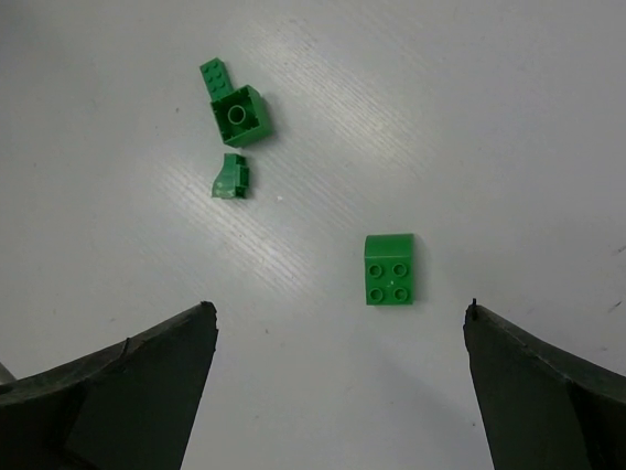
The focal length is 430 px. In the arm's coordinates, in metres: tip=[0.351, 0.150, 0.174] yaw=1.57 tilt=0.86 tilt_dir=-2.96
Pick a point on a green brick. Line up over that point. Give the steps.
Green brick: pixel (387, 252)
Spot straight below the gripper: (391, 280)
Offset right in the picture: about -0.003 m
Offset up in the picture: about 0.019 m
Picture right, in the arm's axes = (cos(yaw), sin(yaw)) = (cos(1.57), sin(1.57)) = (0.001, 1.000)
Picture up, in the arm's axes = (-sin(yaw), cos(yaw)) = (-1.000, 0.001)
Move = offset right * picture right + offset up * picture up = -0.003 * (0.001, 1.000) + 0.019 * (-1.000, 0.001) = (-0.019, -0.003) m
Goal = tip + move = (0.351, 0.150) + (-0.019, -0.003) = (0.332, 0.147) m
Length of the move = sqrt((-0.019)^2 + (-0.003)^2) = 0.019 m
Lined up to begin with (within 0.02 m)? 0.019 < 0.02, so yes
